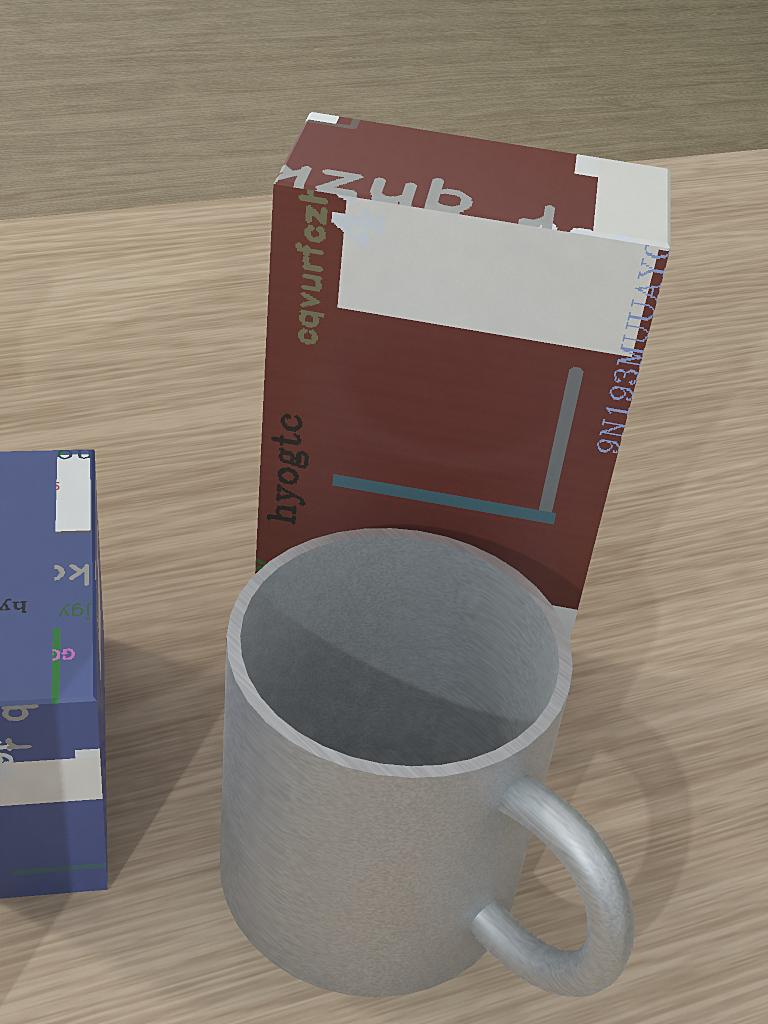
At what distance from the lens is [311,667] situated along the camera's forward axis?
35.8cm

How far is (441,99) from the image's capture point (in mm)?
2481

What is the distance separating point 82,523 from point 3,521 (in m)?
0.019

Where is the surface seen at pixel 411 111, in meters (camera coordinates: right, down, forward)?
(0.049, -0.710, 2.428)

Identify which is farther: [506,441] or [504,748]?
[506,441]

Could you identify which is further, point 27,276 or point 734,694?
point 27,276

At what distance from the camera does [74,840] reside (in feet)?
1.086

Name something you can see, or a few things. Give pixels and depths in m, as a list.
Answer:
- mug (400, 837): 0.291 m

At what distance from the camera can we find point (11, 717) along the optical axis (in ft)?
0.985

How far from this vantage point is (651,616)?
445 millimetres

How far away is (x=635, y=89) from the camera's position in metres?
2.604

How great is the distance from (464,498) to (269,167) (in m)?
1.950

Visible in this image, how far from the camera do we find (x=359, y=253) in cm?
30.9

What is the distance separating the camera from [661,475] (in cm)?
50.4

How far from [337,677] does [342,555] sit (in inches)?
1.73

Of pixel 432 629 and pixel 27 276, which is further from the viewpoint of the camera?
pixel 27 276

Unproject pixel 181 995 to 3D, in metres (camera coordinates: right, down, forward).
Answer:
(-0.048, 0.115, 0.327)

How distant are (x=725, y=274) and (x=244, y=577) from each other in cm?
30.3
